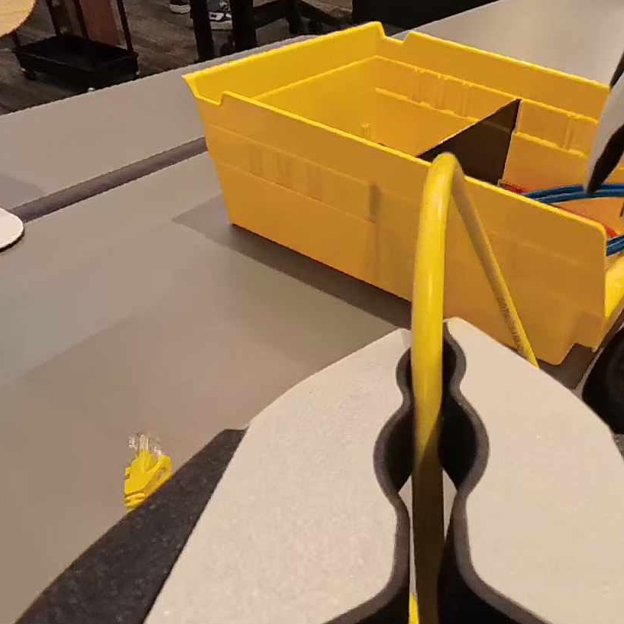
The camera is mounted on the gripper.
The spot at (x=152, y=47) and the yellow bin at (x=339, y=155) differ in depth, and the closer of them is the yellow bin at (x=339, y=155).
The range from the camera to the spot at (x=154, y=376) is 13.9 inches.
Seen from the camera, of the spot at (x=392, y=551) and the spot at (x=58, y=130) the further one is the spot at (x=58, y=130).
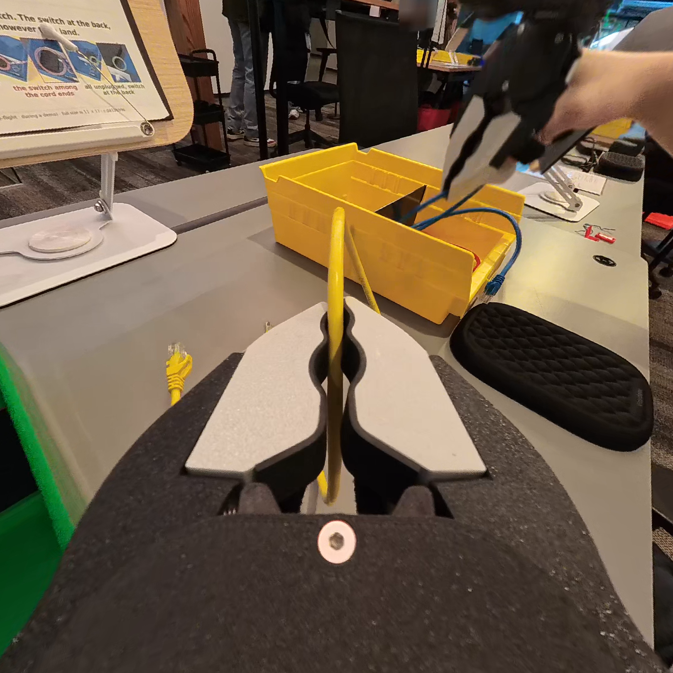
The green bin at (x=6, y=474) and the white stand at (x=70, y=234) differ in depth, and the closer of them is the green bin.
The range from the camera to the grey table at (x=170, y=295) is 13.8 inches.
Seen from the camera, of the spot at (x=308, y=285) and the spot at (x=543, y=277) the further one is the spot at (x=543, y=277).
